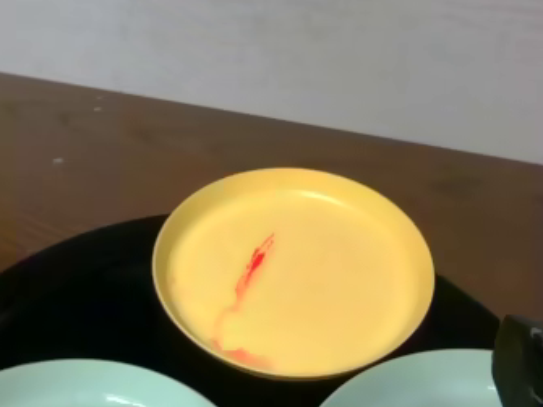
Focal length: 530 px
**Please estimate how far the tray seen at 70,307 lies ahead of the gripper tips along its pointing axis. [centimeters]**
20.4

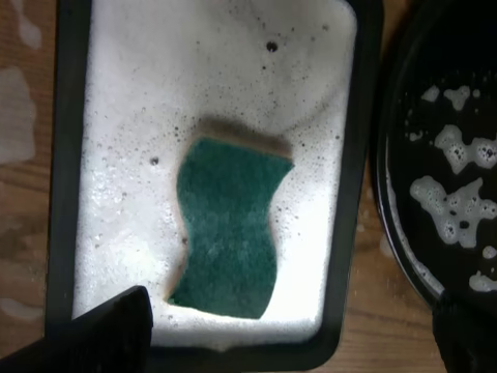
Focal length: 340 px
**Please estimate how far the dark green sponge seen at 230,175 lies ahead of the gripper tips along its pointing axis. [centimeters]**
13.1

